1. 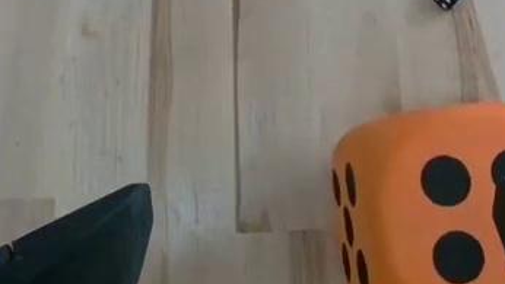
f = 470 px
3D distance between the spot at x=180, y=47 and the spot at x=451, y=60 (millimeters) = 146
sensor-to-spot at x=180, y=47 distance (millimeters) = 253
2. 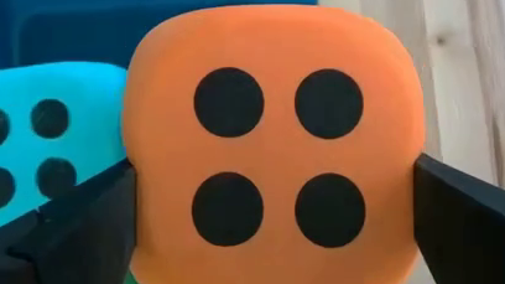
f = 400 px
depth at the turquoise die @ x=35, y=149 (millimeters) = 166
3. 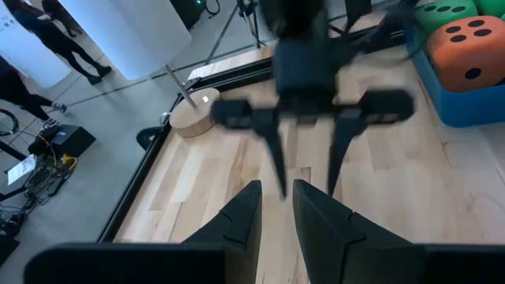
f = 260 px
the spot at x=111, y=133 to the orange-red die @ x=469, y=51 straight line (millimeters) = 3370
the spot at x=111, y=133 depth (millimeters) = 3044
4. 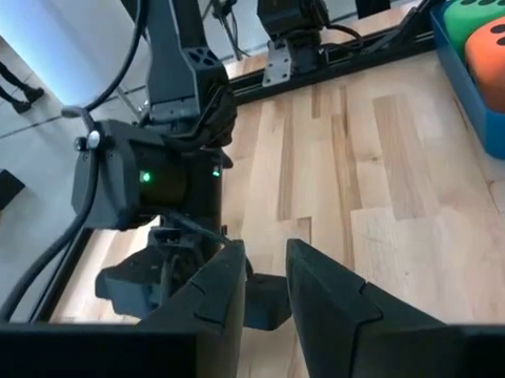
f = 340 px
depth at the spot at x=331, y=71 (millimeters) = 565
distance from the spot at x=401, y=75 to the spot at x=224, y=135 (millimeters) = 345
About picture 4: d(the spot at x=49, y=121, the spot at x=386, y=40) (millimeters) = 4283
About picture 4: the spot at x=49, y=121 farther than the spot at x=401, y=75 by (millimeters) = 3378
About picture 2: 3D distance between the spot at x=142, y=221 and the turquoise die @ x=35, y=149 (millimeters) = 97
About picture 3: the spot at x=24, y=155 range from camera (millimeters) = 3211
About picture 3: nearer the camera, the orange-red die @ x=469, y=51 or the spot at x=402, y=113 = spot at x=402, y=113
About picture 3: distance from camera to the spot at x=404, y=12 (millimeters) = 459
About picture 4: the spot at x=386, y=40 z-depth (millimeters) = 531
